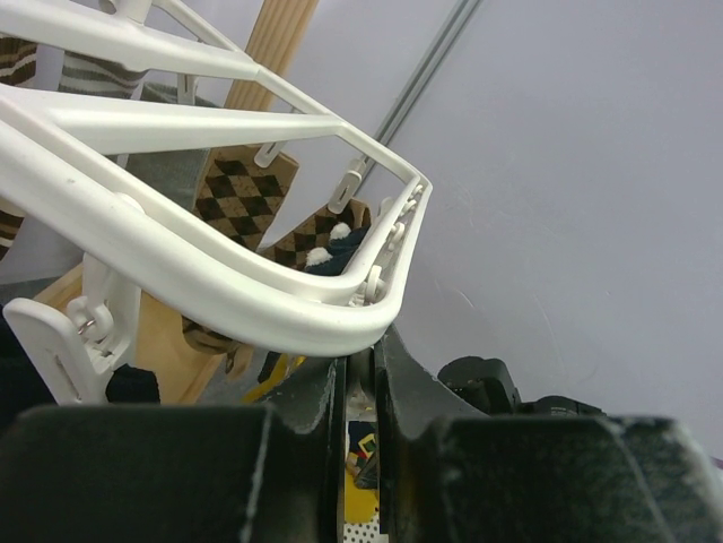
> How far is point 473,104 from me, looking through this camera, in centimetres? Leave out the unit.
83.6
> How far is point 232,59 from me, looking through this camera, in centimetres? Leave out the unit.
31.8
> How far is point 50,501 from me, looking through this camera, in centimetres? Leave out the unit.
3.0
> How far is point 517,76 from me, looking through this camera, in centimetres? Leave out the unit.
78.2
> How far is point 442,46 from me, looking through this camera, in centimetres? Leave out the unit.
82.6
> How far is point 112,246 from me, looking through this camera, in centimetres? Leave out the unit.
8.7
